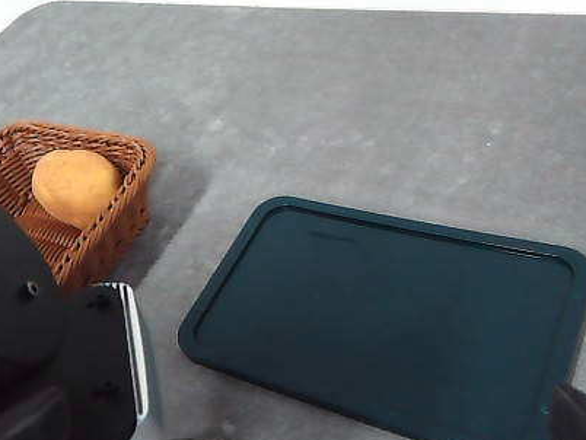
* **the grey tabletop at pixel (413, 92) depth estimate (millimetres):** 617
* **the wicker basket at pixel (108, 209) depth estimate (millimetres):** 519
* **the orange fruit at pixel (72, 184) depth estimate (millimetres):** 540
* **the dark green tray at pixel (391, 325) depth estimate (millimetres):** 457
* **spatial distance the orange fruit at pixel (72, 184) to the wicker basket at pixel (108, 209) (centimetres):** 4.7
